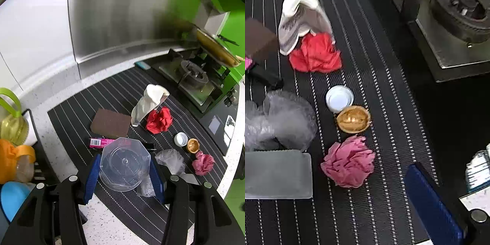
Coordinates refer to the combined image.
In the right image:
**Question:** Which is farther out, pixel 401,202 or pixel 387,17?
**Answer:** pixel 387,17

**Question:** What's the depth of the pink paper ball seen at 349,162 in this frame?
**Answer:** 23.4 cm

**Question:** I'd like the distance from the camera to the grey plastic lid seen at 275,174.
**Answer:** 21.5 cm

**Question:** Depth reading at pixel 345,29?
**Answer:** 33.5 cm

